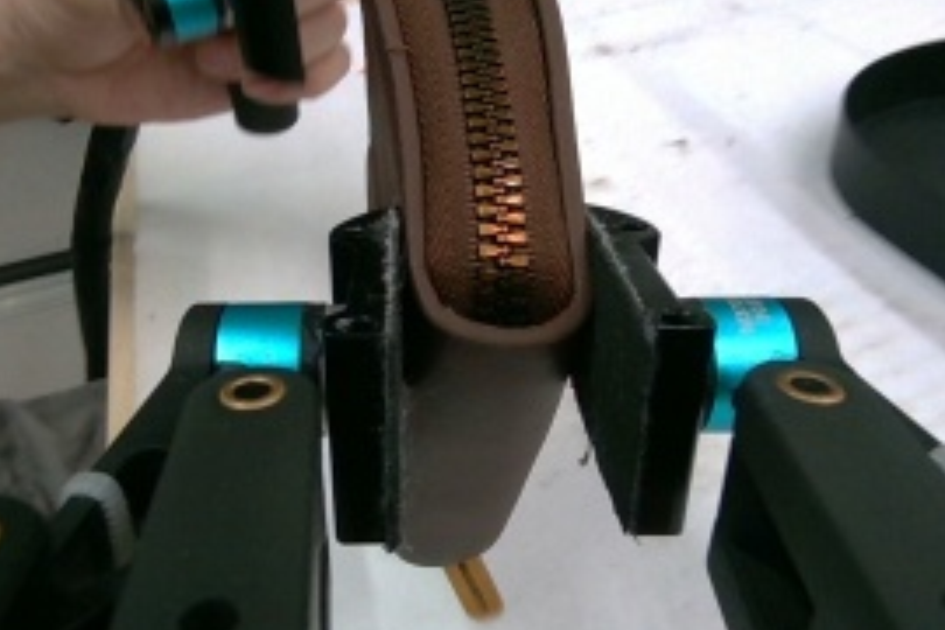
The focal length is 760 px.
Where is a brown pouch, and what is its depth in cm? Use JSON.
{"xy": [474, 173], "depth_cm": 10.5}
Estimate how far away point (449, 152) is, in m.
0.105
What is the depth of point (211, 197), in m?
0.380
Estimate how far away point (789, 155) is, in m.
0.339
